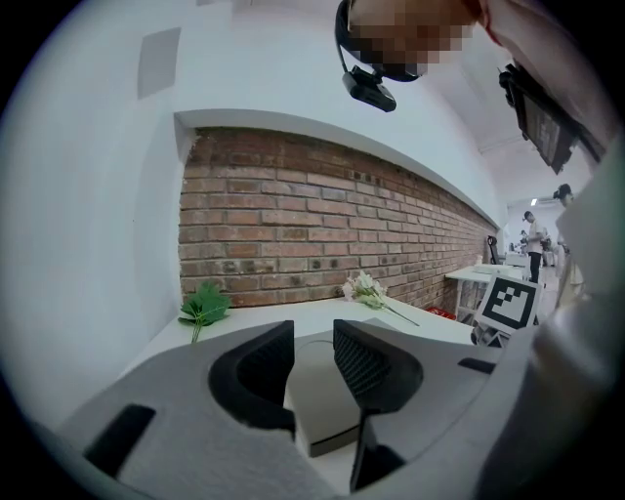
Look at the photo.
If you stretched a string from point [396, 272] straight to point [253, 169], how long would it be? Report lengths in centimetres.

Roughly 84.8 cm

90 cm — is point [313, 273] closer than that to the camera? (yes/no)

Yes

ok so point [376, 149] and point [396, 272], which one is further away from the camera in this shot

Point [396, 272]

